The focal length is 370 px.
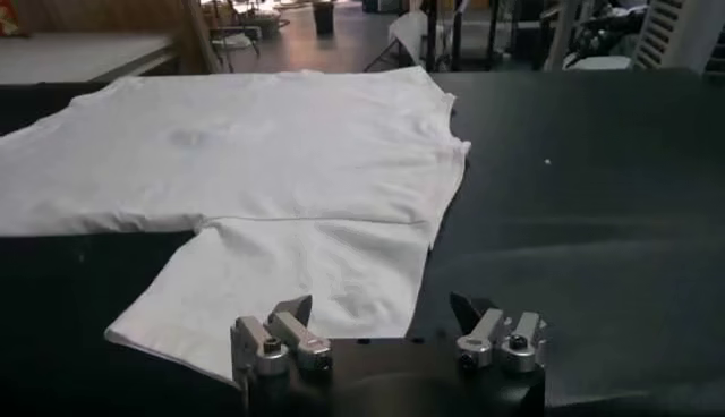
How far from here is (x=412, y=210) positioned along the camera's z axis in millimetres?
336

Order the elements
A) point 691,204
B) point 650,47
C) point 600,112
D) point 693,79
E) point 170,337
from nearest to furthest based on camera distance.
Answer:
point 170,337
point 691,204
point 600,112
point 693,79
point 650,47

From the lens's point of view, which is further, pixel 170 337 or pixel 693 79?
pixel 693 79

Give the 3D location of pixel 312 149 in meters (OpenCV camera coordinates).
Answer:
(-0.062, -0.078, 0.443)

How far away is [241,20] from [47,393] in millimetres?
5628

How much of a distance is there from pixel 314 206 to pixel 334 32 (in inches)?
202.13

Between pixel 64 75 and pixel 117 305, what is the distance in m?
0.831

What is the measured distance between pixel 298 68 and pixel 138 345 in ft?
12.378

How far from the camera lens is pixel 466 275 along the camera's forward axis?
0.272m

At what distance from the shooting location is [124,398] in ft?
0.699

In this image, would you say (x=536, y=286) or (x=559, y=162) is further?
(x=559, y=162)

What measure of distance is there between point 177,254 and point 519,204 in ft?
0.968

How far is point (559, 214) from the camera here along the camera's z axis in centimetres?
32.1

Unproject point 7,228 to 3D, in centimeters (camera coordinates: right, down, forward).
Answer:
(-33.5, 1.3, 34.7)

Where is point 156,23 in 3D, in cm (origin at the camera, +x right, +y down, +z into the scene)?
(-73.9, -68.1, 131.4)

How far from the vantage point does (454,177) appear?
1.233 feet

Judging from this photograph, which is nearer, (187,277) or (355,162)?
(187,277)

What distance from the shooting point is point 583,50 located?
174.1 cm

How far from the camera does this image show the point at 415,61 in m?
3.060

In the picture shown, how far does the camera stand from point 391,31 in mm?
3014

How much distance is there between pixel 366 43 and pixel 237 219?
4.416 m

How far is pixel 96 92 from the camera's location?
66.5 centimetres

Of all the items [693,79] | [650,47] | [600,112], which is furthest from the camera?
[650,47]
